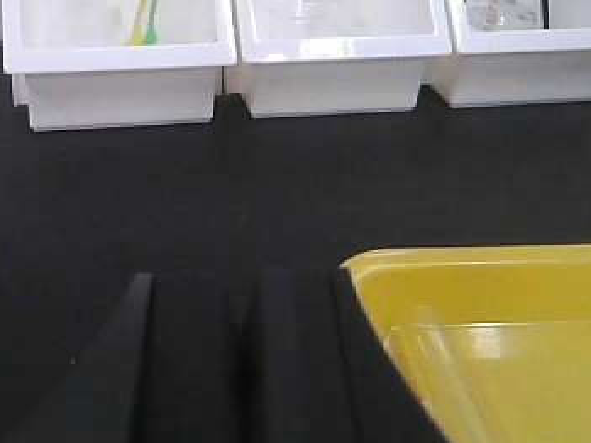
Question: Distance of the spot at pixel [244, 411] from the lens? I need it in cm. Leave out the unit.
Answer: 9

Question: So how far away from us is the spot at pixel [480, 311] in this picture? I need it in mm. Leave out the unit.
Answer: 425

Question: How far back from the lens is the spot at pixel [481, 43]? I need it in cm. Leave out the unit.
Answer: 61

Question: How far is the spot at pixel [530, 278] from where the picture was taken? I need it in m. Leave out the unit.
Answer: 0.42

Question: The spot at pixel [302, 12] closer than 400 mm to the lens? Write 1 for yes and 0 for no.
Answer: 0

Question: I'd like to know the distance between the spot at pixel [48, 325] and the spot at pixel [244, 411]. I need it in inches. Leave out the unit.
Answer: 13

